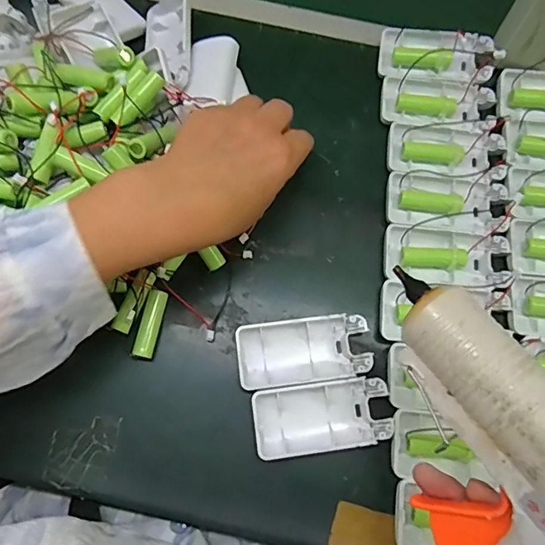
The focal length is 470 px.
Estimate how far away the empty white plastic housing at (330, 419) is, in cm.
33.2
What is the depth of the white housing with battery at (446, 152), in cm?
38.6
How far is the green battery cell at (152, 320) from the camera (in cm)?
34.9
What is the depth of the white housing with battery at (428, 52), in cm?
40.9
